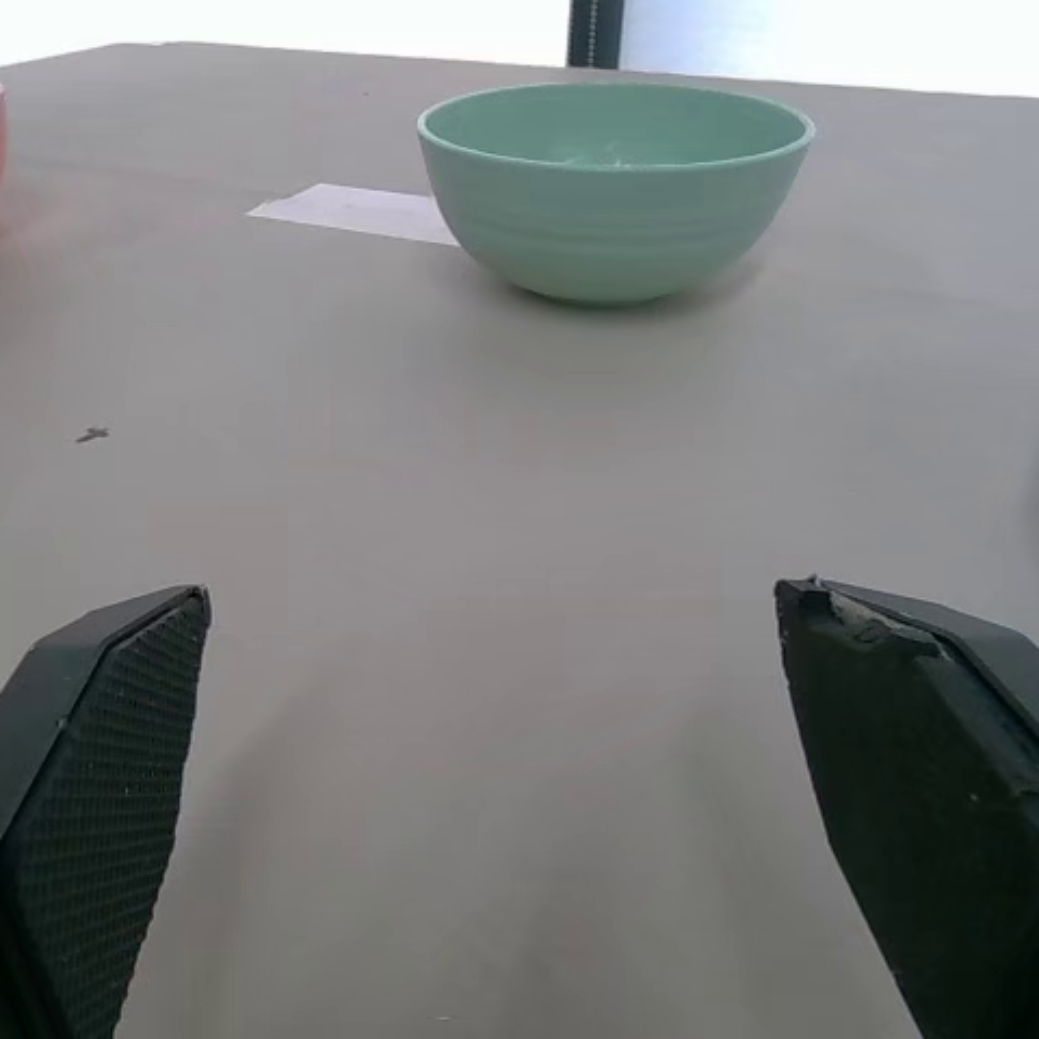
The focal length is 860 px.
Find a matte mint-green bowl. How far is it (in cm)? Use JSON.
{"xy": [611, 217], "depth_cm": 25.5}
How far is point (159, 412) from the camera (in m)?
0.254
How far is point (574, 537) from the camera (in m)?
0.200
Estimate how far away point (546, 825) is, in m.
0.132
